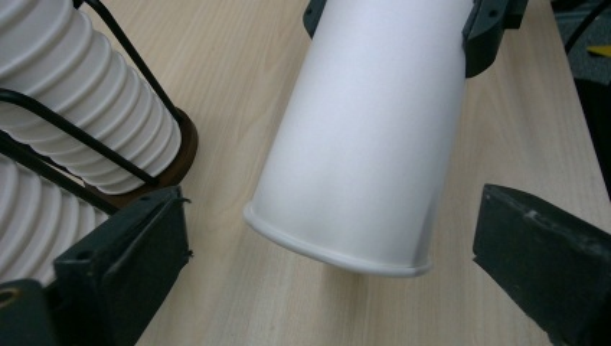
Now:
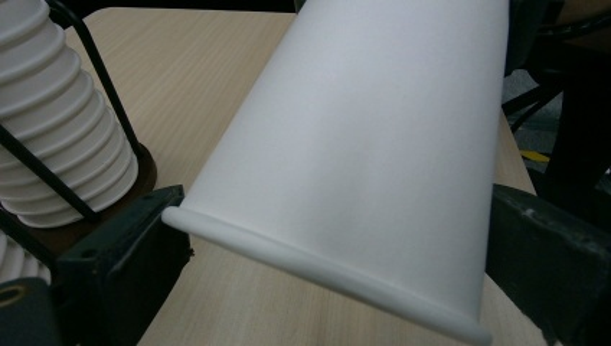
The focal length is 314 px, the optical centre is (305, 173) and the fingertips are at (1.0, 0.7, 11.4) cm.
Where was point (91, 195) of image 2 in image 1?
[147, 163]
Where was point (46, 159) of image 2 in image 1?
[105, 140]
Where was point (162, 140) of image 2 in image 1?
[196, 101]
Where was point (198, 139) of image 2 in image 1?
[228, 95]
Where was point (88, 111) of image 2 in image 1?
[128, 91]
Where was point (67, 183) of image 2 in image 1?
[125, 157]
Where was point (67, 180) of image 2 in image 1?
[125, 154]
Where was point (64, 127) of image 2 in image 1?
[111, 110]
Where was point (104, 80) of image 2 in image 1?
[132, 54]
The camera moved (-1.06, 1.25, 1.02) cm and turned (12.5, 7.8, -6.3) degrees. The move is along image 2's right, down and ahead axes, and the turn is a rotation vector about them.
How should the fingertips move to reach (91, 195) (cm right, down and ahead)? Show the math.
In image 1: (147, 163)
Lens distortion: small
Without the rotation = (147, 163) rotated by (-12.5, -7.8, 6.3) degrees = (85, 213)
Parallax in y = 213 - 195 = 18 px
Pixels from centre = 213 - 173 = 40 px
Depth = (focal length * move down - pixels from centre * move ahead) / parallax = (314 * 1.25 - 40 * 1.02) / 18 = (392.5 - 40.8) / 18 = 351.7 / 18 = 19.5 cm
Right of the camera = (x - centre x) * depth / focal length = (91 - 305) * 19.5 / 314 = -13.3 cm
Down from the camera = (y - centre y) * depth / focal length = (195 - 173) * 19.5 / 314 = 1.4 cm
Offset = (right, down, depth) - fingertips = (-13.3, 1.4, 19.5) - (1.0, 0.7, 11.4) = (-14.3, 0.7, 8.1) cm
Would the fingertips close on that exact spot? no
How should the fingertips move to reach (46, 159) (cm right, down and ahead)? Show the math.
In image 1: (105, 140)
Lens distortion: small
Without the rotation = (105, 140) rotated by (-12.5, -7.8, 6.3) degrees = (42, 182)
Parallax in y = 182 - 159 = 23 px
Pixels from centre = 182 - 173 = 9 px
Depth = (focal length * move down - pixels from centre * move ahead) / parallax = (314 * 1.25 - 9 * 1.02) / 23 = (392.5 - 9.18) / 23 = 383.32 / 23 = 16.7 cm
Right of the camera = (x - centre x) * depth / focal length = (46 - 305) * 16.7 / 314 = -13.8 cm
Down from the camera = (y - centre y) * depth / focal length = (159 - 173) * 16.7 / 314 = -0.7 cm
Offset = (right, down, depth) - fingertips = (-13.8, -0.7, 16.7) - (1.0, 0.7, 11.4) = (-14.8, -1.4, 5.3) cm
Would the fingertips close on that exact spot? no
